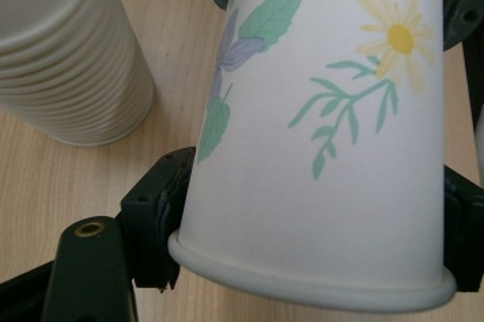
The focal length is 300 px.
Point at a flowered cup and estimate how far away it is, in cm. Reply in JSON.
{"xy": [328, 170], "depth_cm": 5.8}
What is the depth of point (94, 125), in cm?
15.1
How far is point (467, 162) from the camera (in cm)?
20.7
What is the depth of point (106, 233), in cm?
6.7
